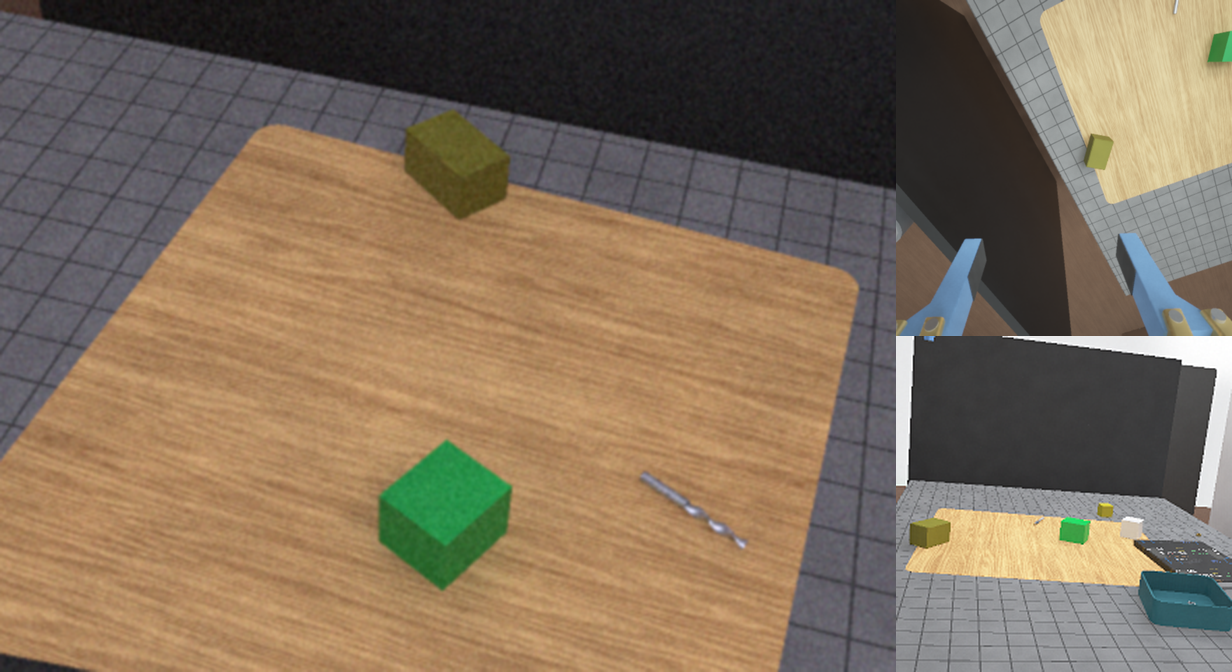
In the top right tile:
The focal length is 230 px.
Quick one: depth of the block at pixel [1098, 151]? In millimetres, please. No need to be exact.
The camera is 410 mm from the block at pixel [1098, 151].
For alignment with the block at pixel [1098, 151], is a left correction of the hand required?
No.
